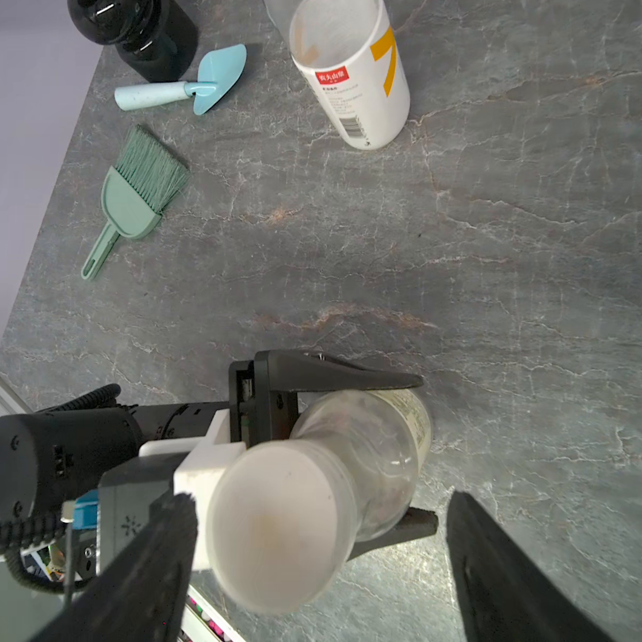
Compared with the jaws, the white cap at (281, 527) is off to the left.
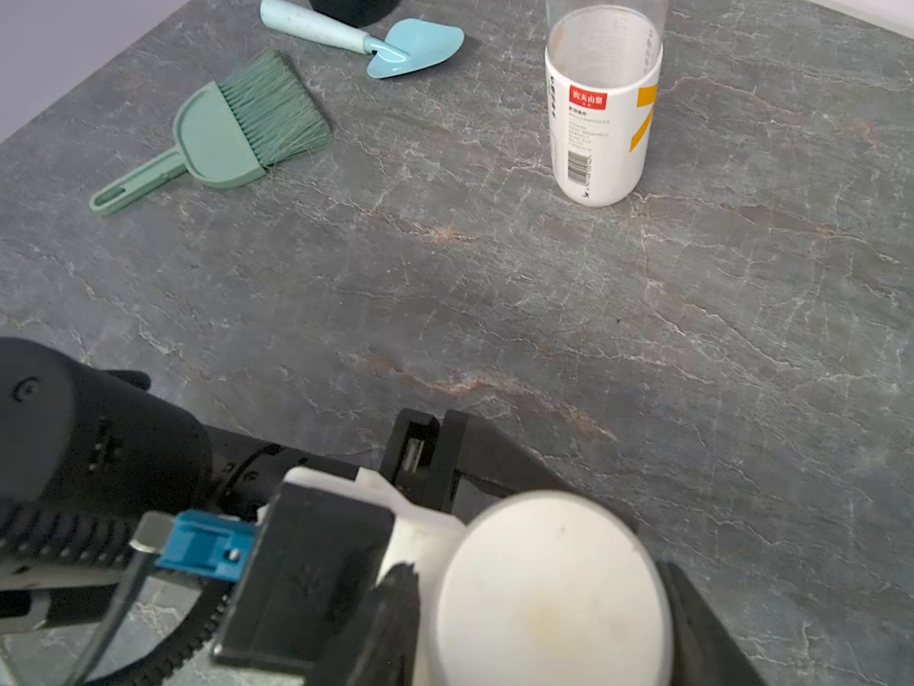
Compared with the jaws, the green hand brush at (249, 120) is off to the left.
